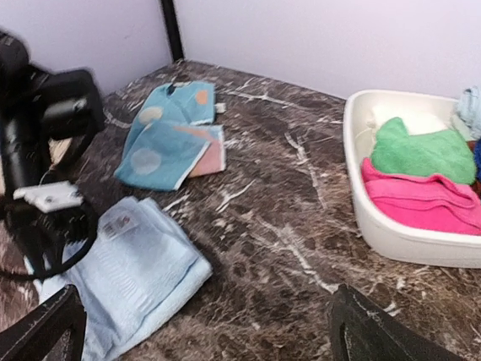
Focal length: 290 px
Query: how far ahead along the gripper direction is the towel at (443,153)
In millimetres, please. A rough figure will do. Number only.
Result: 191
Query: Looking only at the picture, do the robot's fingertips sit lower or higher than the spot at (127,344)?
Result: higher
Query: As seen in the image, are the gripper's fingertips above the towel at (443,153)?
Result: no
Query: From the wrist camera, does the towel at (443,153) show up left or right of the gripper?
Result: right
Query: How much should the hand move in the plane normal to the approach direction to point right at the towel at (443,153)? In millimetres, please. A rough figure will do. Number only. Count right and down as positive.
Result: 295, 26
